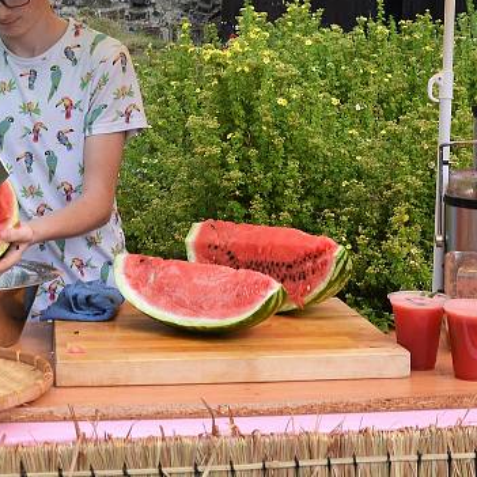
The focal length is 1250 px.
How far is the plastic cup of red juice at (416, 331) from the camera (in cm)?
265.2
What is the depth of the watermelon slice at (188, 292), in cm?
277.9
